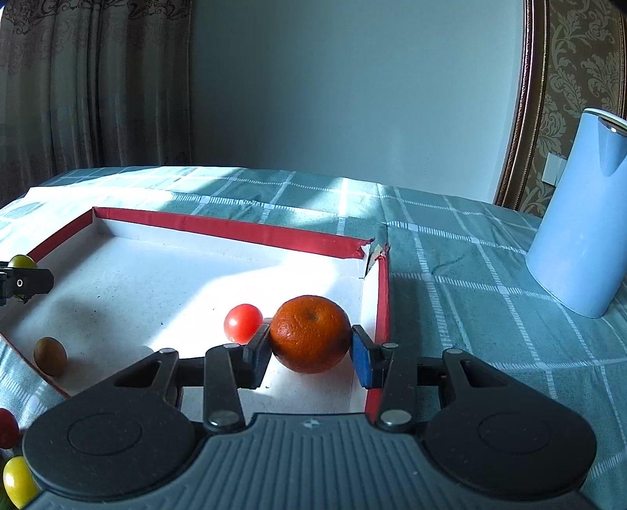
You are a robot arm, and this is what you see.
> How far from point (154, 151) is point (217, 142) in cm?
27.0cm
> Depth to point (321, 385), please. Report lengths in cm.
16.3cm
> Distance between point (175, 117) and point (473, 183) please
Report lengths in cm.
117.9cm
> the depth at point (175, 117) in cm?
105.7cm
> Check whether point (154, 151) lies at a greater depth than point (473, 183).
Yes
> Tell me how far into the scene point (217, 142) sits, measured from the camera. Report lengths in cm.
110.9cm
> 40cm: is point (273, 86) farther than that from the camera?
Yes
